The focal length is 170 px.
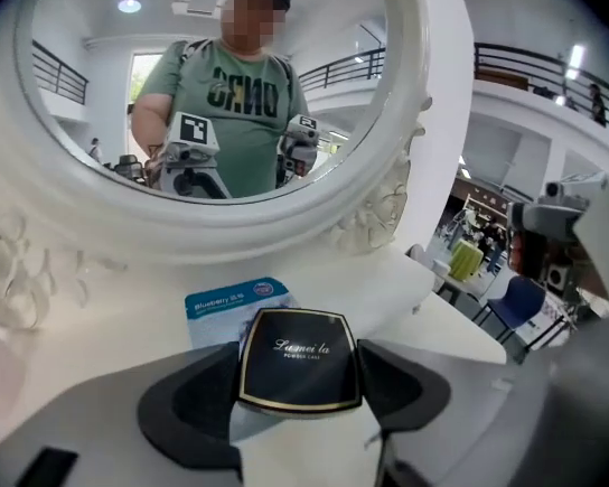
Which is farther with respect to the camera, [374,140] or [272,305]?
[374,140]

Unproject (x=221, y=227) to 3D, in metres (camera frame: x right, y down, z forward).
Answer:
(-0.070, -0.014, 0.133)

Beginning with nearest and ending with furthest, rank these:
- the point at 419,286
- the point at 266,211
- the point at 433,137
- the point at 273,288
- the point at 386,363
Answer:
1. the point at 386,363
2. the point at 266,211
3. the point at 273,288
4. the point at 419,286
5. the point at 433,137

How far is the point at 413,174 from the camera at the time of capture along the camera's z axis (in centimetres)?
35.0

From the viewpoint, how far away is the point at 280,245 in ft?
0.585

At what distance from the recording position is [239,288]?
185 millimetres

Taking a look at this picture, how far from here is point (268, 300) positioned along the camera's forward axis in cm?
18.2

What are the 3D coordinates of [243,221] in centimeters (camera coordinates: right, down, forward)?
(-5.4, -2.0, 14.4)

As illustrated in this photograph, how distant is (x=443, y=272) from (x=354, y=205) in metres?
3.030

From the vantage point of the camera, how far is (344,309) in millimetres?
192

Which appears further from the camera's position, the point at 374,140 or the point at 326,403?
the point at 374,140

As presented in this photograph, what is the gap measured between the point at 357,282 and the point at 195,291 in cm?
21.9

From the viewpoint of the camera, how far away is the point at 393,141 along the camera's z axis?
0.210 m

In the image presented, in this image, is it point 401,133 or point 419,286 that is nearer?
point 401,133

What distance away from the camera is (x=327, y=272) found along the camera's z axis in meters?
0.256

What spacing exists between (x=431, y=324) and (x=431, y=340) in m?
0.053

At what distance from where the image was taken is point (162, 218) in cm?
10.2

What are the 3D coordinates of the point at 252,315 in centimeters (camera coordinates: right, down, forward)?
(-5.2, 7.2, 15.6)

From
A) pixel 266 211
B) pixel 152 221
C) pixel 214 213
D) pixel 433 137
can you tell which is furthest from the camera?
pixel 433 137

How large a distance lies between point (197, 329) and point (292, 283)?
127 mm

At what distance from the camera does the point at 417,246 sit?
0.664m

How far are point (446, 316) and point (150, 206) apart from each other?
571mm

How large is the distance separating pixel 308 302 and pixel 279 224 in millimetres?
98
